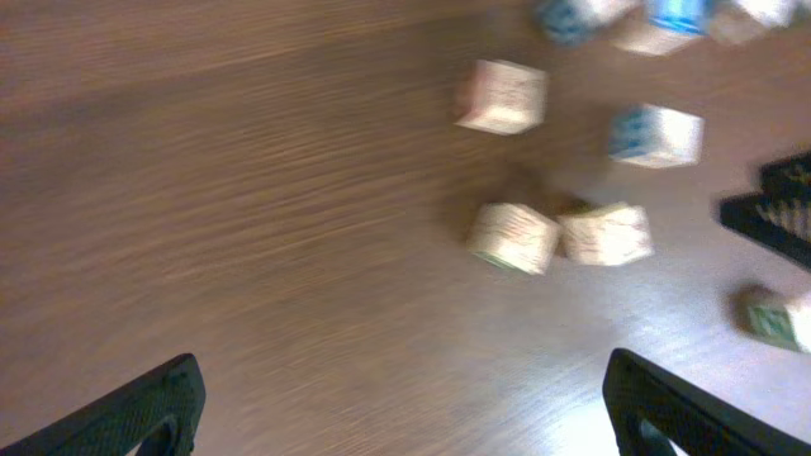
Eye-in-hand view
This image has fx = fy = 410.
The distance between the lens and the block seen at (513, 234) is 224 mm.
